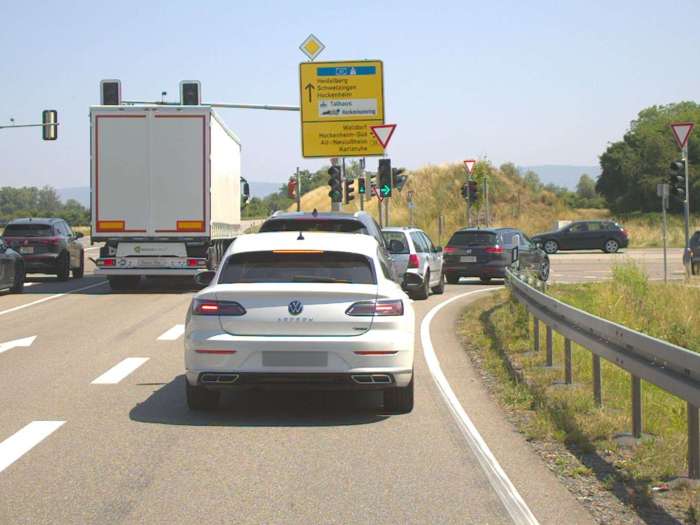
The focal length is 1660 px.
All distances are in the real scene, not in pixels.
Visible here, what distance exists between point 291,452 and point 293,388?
1.26m

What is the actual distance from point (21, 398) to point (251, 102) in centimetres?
3842

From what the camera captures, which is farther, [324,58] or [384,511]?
[324,58]

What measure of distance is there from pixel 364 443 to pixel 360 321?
1197mm

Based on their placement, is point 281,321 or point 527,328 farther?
point 527,328

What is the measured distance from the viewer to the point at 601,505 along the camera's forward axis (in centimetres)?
925

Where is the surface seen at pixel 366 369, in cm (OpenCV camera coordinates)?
(12, 79, 1230)

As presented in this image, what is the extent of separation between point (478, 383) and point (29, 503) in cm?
735

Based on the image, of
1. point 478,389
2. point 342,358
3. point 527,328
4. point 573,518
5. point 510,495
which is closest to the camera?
point 573,518

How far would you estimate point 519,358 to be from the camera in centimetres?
1918

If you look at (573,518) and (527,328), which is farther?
(527,328)

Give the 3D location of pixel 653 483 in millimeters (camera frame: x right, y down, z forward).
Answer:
(1816, 1313, 9951)

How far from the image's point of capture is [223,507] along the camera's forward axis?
889cm

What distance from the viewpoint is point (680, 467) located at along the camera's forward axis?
34.6 ft

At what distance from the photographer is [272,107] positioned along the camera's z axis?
5217 cm

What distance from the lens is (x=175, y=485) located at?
380 inches

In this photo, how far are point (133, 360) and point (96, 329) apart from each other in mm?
5329

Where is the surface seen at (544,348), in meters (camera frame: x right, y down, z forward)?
(2.37, 1.04, 20.23)

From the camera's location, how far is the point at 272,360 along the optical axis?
12.1 m

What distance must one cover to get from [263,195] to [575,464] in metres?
41.2

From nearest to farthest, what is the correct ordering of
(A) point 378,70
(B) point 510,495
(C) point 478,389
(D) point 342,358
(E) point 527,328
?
1. (B) point 510,495
2. (D) point 342,358
3. (C) point 478,389
4. (E) point 527,328
5. (A) point 378,70

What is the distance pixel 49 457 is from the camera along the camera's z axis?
10.6 meters

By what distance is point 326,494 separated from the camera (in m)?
9.41
